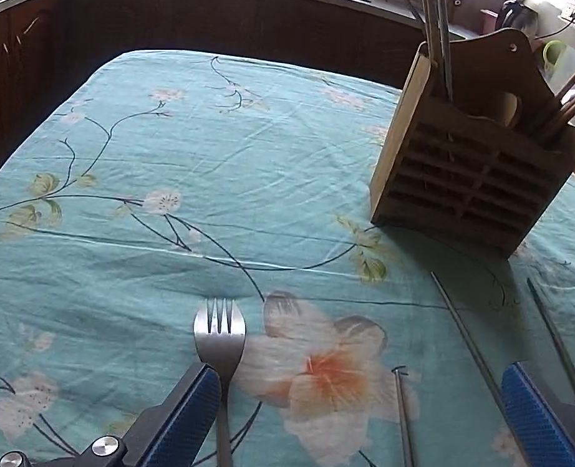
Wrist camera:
teal floral tablecloth in frame = yes
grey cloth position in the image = no grey cloth in view
